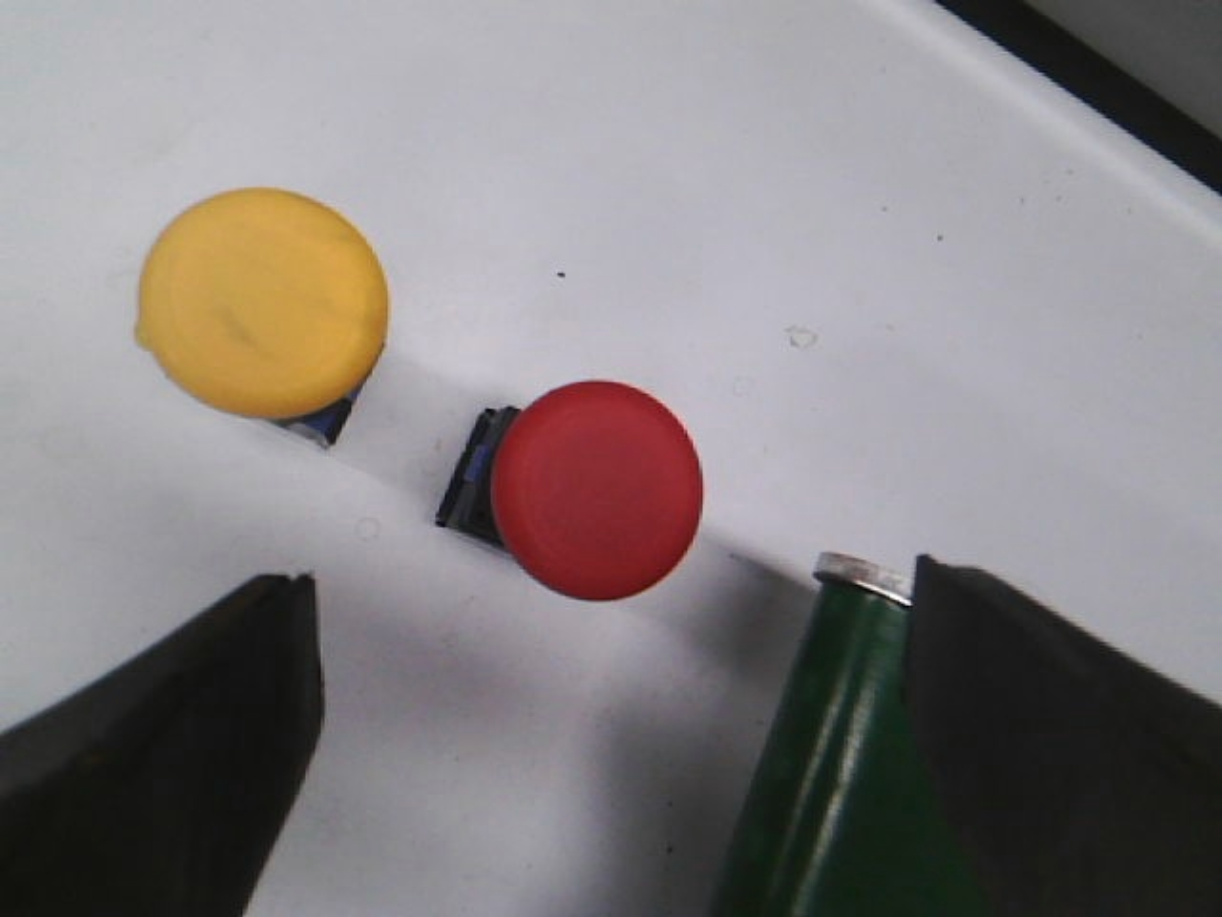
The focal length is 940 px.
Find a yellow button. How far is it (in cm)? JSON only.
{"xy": [264, 300], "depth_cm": 15.4}
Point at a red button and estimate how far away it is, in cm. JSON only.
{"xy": [596, 472], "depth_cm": 16.4}
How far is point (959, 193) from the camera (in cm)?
28.6
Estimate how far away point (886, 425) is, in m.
0.27
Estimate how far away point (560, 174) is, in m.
0.25
